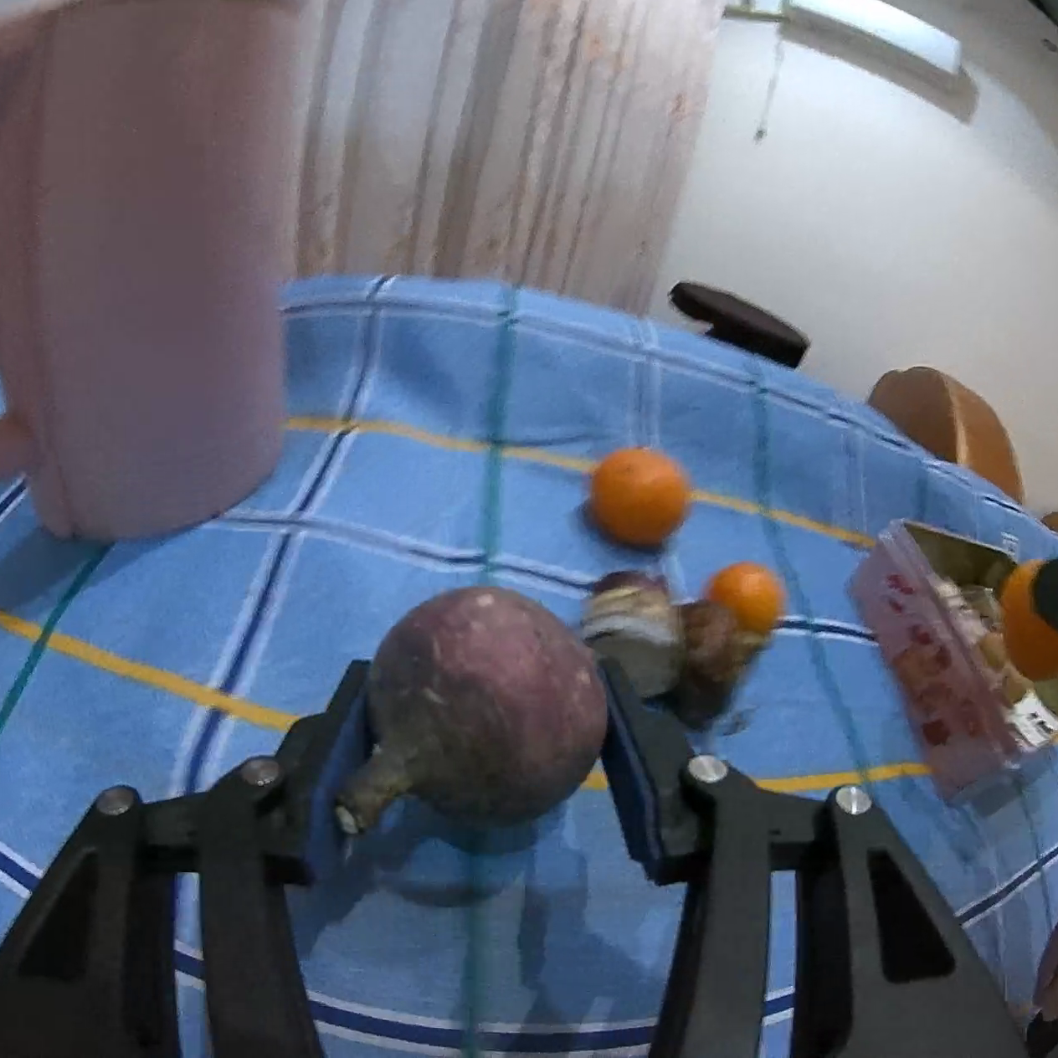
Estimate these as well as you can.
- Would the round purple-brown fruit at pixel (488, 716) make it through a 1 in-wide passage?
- no
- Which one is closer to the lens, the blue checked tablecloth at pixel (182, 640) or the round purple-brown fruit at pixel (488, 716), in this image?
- the round purple-brown fruit
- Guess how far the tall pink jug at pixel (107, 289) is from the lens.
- 11.4 cm
